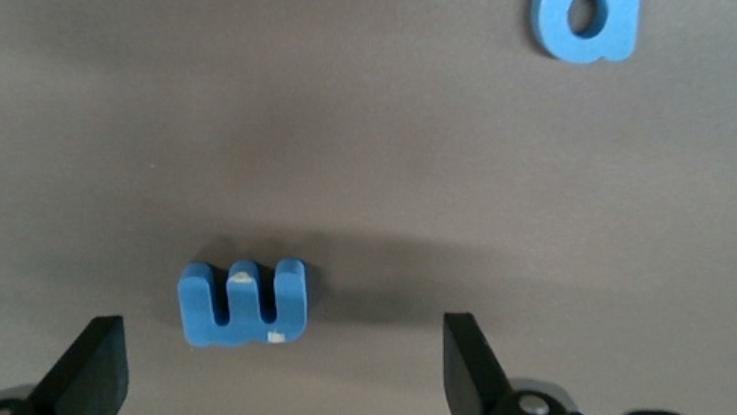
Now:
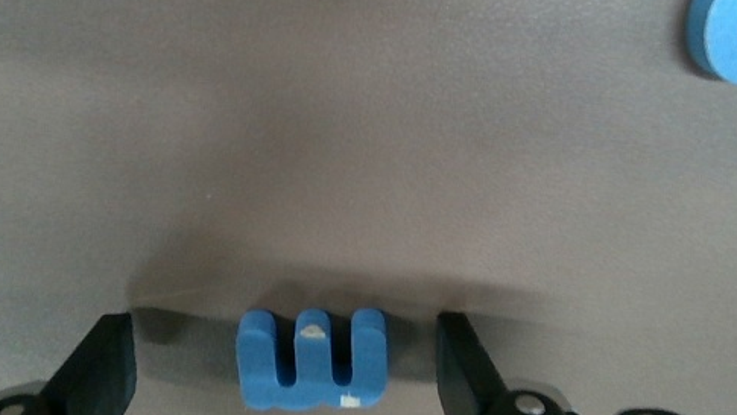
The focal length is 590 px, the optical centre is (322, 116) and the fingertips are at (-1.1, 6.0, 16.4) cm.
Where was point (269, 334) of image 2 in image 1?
[206, 281]
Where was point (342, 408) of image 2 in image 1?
[270, 343]
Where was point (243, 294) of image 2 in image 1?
[186, 247]
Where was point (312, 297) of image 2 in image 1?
[243, 249]
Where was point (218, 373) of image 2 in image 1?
[165, 315]
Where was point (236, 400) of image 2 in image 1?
[180, 339]
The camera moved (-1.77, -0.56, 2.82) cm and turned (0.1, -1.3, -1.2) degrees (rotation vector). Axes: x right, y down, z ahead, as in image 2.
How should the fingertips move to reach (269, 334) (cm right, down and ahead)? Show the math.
In image 1: (206, 281)
Lens distortion: small
With the camera's turn undone = (206, 281) rotated by (-0.1, 1.3, 1.2) degrees = (216, 279)
Shift in y = 279 - 334 = -55 px
Pixels from centre = 279 - 116 = 163 px
Depth = (focal length * move down - pixels from centre * move ahead) / shift = (590 * (-0.56) - 163 * 2.82) / (-55) = (-330.4 - 459.66) / (-55) = -790.06 / (-55) = 14.4 cm
Right of the camera = (x - centre x) * depth / focal length = (269 - 322) * 14.4 / 590 = -1.3 cm
Down from the camera = (y - centre y) * depth / focal length = (334 - 116) * 14.4 / 590 = 5.3 cm
Offset = (right, down, depth) - fingertips = (-1.3, 5.3, 14.4) - (-1.1, 6.0, 16.4) = (-0.2, -0.7, -2.0) cm
Between the fingers? yes
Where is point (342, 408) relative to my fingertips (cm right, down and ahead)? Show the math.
In image 1: (270, 343)
Lens distortion: small
With the camera's turn undone = (270, 343) rotated by (-0.1, 1.3, 1.2) degrees = (279, 343)
Shift in y = 343 - 408 = -65 px
Pixels from centre = 343 - 116 = 227 px
Depth = (focal length * move down - pixels from centre * move ahead) / shift = (590 * (-0.56) - 227 * 2.82) / (-65) = (-330.4 - 640.14) / (-65) = -970.54 / (-65) = 14.9 cm
Right of the camera = (x - centre x) * depth / focal length = (342 - 322) * 14.9 / 590 = 0.5 cm
Down from the camera = (y - centre y) * depth / focal length = (408 - 116) * 14.9 / 590 = 7.4 cm
Offset = (right, down, depth) - fingertips = (0.5, 7.4, 14.9) - (-1.1, 6.0, 16.4) = (1.6, 1.4, -1.5) cm
Between the fingers? maybe
